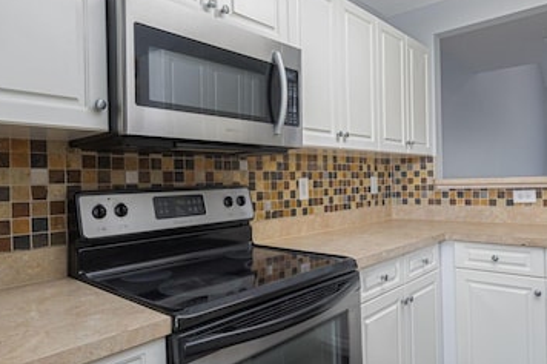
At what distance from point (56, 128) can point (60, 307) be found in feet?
1.45

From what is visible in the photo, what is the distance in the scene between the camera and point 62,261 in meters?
1.34

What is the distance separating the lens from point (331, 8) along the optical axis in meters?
1.92

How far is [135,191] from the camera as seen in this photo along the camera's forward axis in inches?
57.2

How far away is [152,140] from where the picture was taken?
123cm

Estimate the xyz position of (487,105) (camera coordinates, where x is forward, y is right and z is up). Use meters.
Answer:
(4.44, 2.33, 0.83)

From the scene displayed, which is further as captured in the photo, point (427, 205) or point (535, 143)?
point (535, 143)

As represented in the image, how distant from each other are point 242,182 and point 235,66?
63 cm

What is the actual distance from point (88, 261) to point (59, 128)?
0.43 meters

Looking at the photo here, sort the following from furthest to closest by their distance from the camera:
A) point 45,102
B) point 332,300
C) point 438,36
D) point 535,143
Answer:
point 535,143
point 438,36
point 332,300
point 45,102

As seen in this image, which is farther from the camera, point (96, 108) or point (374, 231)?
point (374, 231)

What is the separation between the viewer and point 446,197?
8.87 feet

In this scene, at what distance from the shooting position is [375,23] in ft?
7.26

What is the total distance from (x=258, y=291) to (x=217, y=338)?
0.57ft

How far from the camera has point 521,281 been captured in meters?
1.90

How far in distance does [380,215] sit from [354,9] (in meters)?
1.37

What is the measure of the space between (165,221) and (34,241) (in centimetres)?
39

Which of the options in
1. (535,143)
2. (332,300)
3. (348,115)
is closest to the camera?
(332,300)

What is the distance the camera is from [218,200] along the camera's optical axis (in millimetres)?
1693

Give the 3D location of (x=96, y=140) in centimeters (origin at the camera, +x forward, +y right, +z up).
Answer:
(128, -52, 12)

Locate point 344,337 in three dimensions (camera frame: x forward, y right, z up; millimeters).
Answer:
(1404, 243, -521)

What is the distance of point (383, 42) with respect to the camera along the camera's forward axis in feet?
7.46

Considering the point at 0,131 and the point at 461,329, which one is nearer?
the point at 0,131
